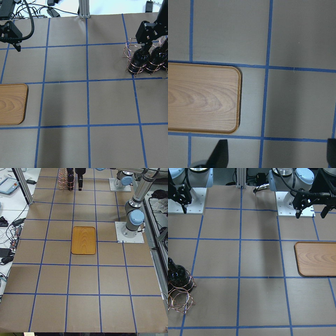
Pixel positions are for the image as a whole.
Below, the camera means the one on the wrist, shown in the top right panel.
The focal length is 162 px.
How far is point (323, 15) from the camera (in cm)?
50.8
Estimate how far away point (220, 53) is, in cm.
51.2
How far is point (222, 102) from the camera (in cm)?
52.6
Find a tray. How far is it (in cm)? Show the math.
Position in the image: (193, 98)
Endpoints: (193, 132), (197, 64)
Span in pixels = sqrt((197 - 193)^2 + (132 - 64)^2) = 68 px
Real span ≈ 22.2 cm
Depth = focal length * real span / span in pixels = 162 * 22.2 / 68 = 52.9 cm
